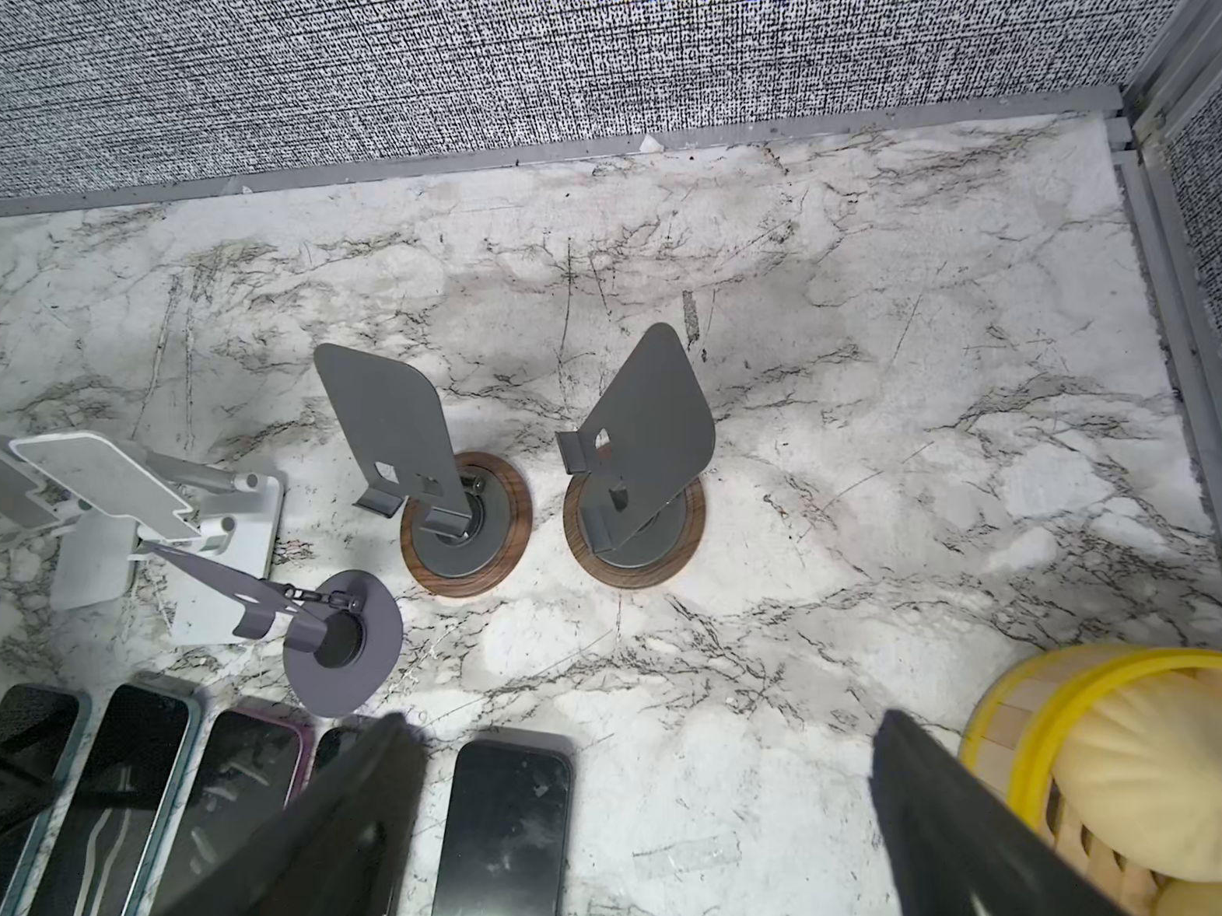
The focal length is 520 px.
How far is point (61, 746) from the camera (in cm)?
36.5
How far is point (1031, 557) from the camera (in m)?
0.302
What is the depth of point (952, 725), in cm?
28.4
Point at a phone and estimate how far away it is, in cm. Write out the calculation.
Location: (498, 889)
Endpoints: (444, 834), (564, 851)
Size in the image = sqrt((564 - 444)^2 + (851 - 834)^2) = 121 px
Physical size: about 7.1 cm
Depth = focal length * physical size / size in the image = 520 * 7.1 / 121 = 30.5 cm
